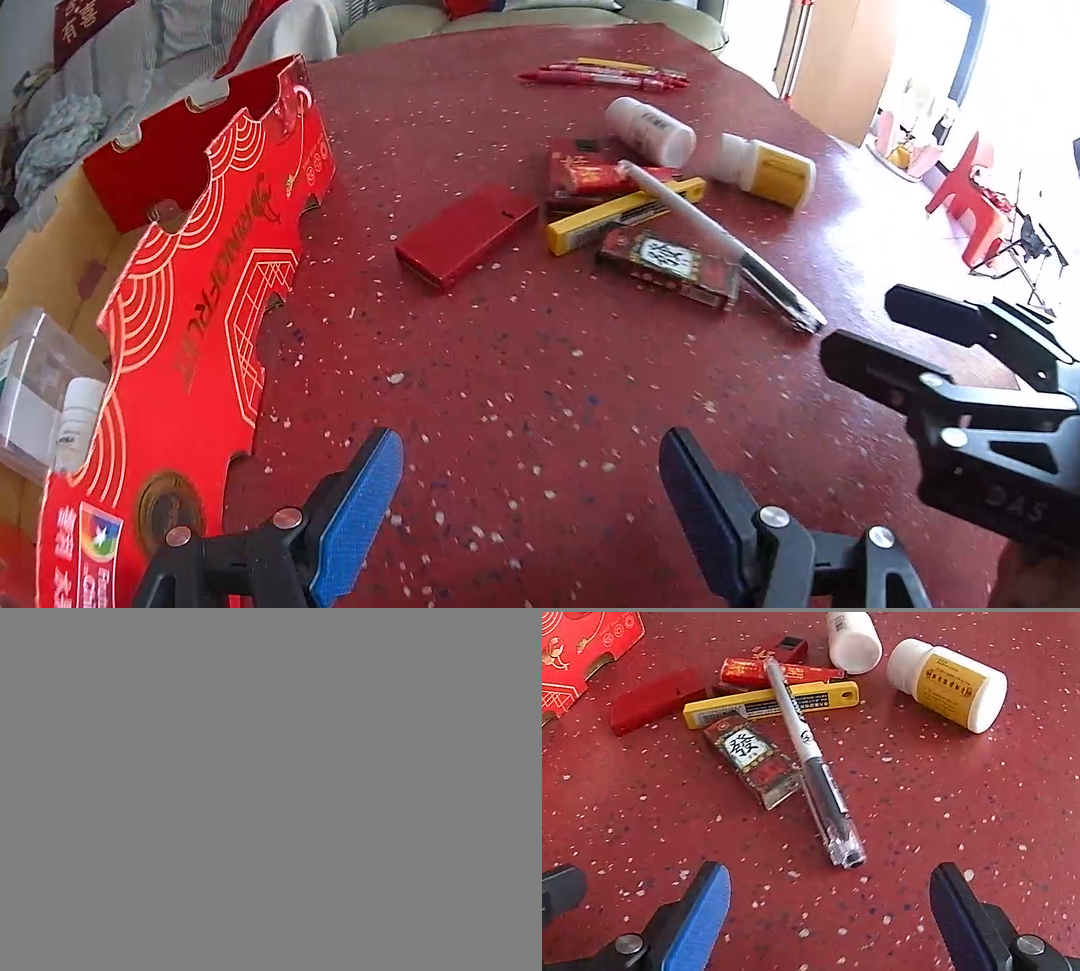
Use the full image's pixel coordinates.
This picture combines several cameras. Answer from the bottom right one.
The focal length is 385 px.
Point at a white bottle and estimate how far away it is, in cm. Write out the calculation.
Pixel: (854, 635)
Edges: (827, 645), (875, 628)
Size in the image = √((875 − 827)² + (645 − 628)²) = 51 px
Physical size ≈ 3.1 cm
Distance from the camera = focal length × physical size / size in the image = 385 × 3.1 / 51 = 23.4 cm
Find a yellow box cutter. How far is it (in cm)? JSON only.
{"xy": [772, 705], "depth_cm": 21.6}
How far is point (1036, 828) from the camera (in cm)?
15.6
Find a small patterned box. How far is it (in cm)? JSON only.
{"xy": [756, 755], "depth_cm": 18.8}
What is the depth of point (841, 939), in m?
0.135
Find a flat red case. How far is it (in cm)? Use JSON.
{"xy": [653, 710], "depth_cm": 22.8}
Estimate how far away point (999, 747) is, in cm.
19.1
